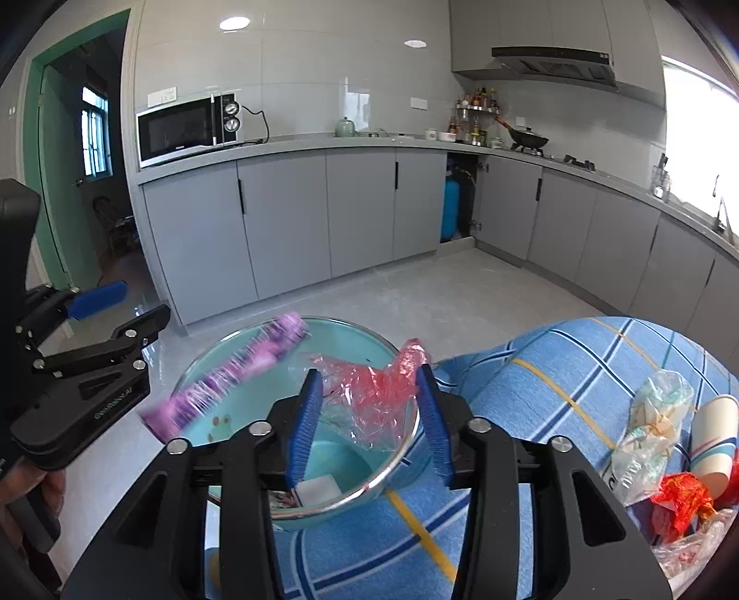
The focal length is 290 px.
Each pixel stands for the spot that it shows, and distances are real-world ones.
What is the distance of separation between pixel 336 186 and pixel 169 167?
2.442ft

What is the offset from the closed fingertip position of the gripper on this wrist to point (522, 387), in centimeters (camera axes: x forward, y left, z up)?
(7.3, -12.8, -3.3)

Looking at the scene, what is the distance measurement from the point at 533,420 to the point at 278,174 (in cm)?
118.7

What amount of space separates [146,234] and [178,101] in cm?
78.0

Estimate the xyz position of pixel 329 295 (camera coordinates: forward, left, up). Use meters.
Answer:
(1.493, 0.192, 0.040)

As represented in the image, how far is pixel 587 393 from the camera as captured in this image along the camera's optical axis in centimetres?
18.8

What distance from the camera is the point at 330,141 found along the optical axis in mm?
1084

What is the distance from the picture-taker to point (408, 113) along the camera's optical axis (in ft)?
5.981

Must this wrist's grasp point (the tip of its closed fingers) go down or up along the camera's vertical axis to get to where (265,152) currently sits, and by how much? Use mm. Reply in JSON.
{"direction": "up", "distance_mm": 632}

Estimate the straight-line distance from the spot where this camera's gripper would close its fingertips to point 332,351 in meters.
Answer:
0.202

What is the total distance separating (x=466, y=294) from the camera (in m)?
1.517

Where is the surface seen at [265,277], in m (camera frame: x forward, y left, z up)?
(1.263, 0.464, 0.121)

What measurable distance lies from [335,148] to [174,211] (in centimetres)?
73.5

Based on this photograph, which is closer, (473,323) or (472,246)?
(473,323)

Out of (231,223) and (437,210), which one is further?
(437,210)

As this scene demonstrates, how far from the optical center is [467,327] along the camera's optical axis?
4.197 feet

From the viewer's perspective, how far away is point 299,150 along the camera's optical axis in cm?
105.5

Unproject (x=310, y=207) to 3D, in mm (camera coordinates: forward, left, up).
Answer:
(1222, 248, 429)

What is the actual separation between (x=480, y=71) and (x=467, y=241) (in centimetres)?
152.0

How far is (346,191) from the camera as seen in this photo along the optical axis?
127.7 centimetres

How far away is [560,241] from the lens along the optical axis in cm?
147.5

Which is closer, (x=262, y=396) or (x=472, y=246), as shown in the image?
(x=262, y=396)

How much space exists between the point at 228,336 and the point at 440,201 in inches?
64.41

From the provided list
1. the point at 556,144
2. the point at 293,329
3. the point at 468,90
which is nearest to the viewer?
the point at 293,329

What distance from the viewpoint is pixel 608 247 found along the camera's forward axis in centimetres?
119.4

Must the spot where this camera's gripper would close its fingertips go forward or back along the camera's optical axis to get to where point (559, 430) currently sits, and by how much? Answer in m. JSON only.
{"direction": "forward", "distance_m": 0.033}

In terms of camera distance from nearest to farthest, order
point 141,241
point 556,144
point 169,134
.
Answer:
point 169,134, point 141,241, point 556,144
